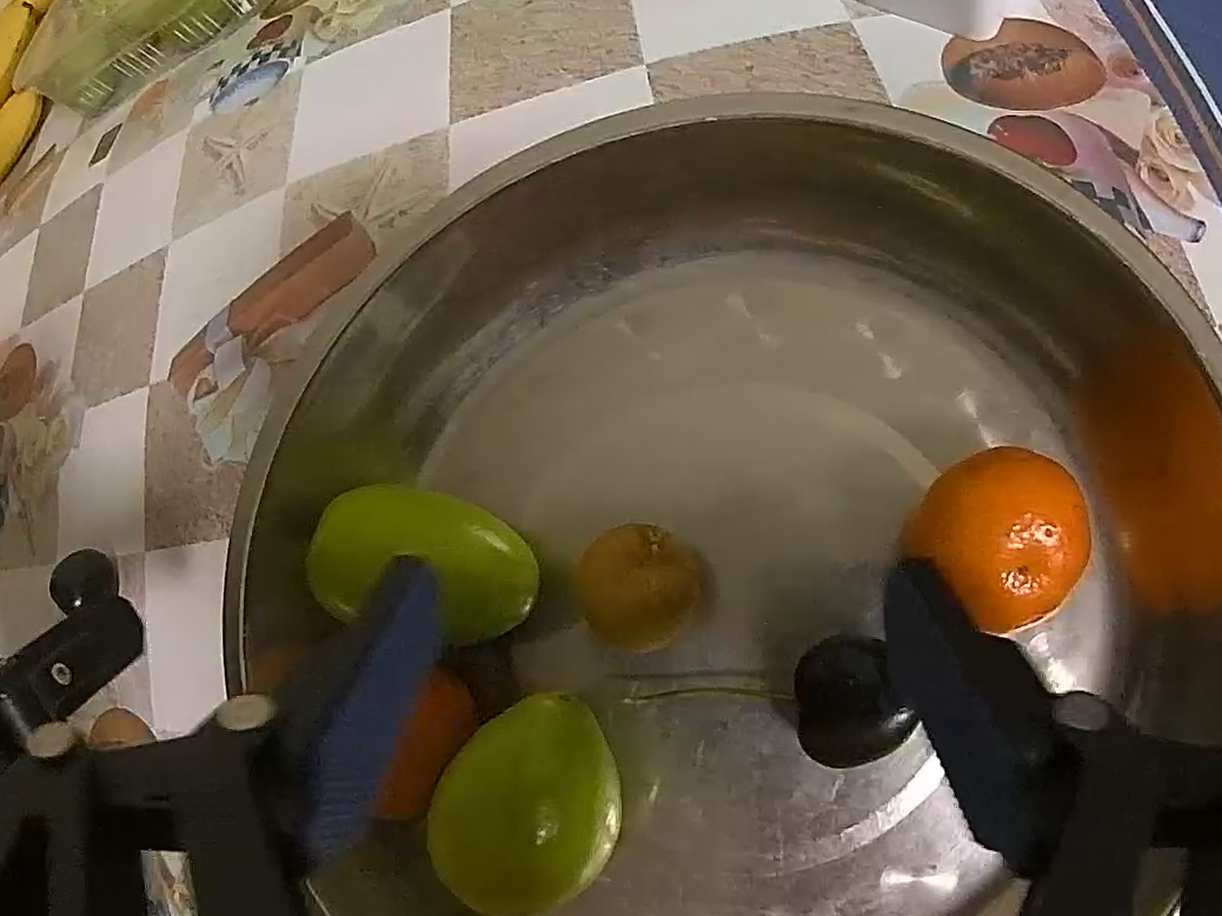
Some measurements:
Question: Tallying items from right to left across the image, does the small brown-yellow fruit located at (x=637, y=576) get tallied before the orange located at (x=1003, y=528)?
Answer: No.

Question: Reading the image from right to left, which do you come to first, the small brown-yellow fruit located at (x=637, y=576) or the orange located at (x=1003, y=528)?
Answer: The orange.

